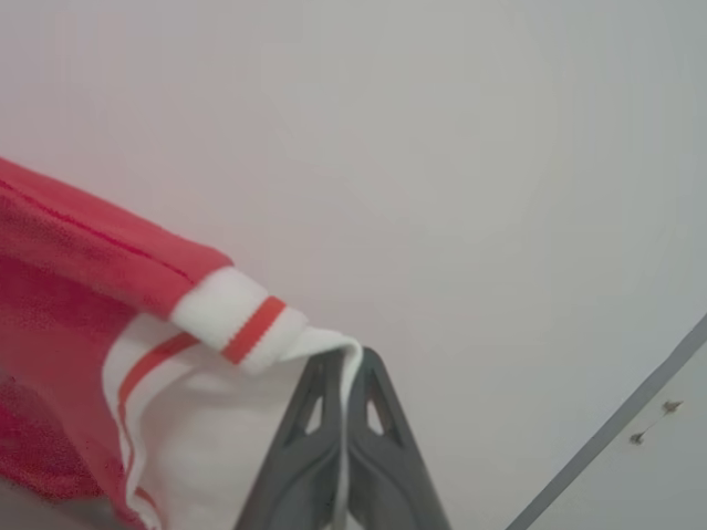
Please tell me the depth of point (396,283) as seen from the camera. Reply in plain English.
Its depth is about 14.4 inches.
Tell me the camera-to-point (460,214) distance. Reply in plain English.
I'd estimate 13.7 inches.
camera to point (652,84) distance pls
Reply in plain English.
About 12.6 inches.
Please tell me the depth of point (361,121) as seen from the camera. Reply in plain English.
It's roughly 13.1 inches from the lens.
